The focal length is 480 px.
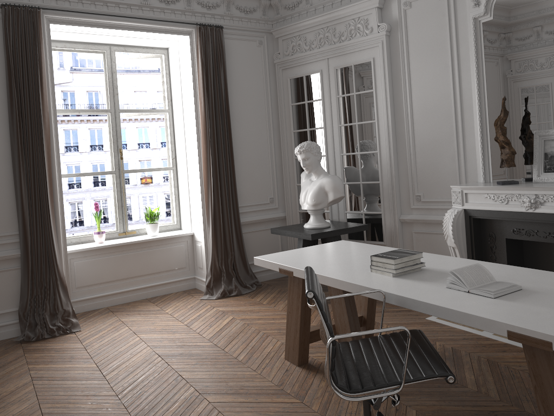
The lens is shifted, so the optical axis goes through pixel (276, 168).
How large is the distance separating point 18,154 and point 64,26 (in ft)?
4.76

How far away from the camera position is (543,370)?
1.91m

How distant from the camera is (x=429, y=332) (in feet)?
12.8

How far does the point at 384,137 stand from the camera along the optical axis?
5.13 m

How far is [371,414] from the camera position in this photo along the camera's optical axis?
8.03 feet

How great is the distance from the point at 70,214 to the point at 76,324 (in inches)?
155

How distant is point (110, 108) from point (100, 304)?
7.40ft

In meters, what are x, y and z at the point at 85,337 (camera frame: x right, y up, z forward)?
(-1.75, -1.53, 4.35)

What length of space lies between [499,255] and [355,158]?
186 centimetres

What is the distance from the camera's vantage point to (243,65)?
593 cm

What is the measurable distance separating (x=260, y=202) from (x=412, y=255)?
3301mm

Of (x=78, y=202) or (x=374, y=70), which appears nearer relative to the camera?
(x=374, y=70)

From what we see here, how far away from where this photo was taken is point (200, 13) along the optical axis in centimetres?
561

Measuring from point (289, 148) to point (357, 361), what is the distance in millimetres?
3986

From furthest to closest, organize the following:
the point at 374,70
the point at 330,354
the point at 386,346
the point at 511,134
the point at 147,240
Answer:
the point at 147,240 → the point at 374,70 → the point at 511,134 → the point at 386,346 → the point at 330,354

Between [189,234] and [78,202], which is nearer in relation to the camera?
[189,234]

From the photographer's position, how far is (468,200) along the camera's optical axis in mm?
4184

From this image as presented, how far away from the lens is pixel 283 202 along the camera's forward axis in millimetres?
6196

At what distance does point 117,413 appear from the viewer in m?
2.94

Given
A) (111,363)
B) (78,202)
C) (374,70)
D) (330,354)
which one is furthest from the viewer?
(78,202)

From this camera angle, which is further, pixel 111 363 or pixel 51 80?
pixel 51 80

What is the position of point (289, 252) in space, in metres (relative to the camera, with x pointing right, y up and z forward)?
(0.10, -0.66, 3.79)

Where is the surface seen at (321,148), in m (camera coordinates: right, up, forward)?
(0.53, 0.24, 5.70)
